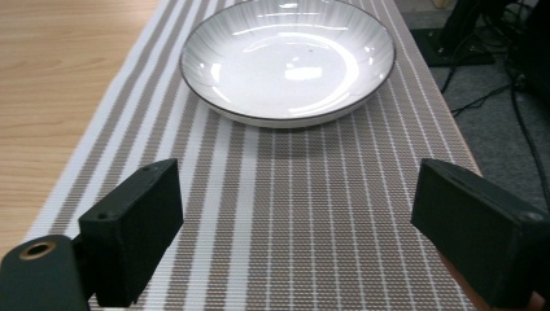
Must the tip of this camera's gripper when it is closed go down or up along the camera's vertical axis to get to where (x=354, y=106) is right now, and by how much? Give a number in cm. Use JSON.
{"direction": "up", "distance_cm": 4.1}

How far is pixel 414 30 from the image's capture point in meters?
1.45

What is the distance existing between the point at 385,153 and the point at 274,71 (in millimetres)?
127

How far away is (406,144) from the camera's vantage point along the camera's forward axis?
0.691 feet

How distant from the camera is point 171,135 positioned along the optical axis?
0.23 meters

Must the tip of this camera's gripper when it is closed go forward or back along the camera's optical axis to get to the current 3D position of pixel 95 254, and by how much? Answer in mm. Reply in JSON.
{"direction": "back", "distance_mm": 50}

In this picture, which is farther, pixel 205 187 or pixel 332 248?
pixel 205 187

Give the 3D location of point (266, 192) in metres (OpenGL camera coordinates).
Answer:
(-0.005, -0.026, -0.195)

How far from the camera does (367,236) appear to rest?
0.17m

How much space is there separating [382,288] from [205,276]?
100 millimetres

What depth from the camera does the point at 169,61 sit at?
0.30 m

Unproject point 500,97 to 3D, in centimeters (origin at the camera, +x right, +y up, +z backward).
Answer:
(93.0, 23.7, -115.3)

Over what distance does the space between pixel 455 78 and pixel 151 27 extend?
1.33 metres

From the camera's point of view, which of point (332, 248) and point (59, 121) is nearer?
point (332, 248)

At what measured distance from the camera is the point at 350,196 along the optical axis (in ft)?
0.62

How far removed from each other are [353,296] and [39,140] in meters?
0.28

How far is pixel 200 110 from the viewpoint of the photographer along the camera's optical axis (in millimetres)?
249

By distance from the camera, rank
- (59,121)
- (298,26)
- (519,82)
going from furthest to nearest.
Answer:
(519,82), (298,26), (59,121)

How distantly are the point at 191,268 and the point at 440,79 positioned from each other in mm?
1398

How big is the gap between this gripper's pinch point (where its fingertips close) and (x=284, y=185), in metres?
0.09

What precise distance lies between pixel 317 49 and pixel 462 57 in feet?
4.45

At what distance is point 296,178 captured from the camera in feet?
0.66

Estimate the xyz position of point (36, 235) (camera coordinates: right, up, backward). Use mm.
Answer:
(-159, -54, -187)

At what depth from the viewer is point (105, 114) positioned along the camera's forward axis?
0.834ft

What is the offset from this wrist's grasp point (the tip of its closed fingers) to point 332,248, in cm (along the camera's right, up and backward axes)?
(2.6, -4.9, -5.6)

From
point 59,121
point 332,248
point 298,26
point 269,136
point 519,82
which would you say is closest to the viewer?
point 332,248

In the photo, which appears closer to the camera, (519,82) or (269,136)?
(269,136)
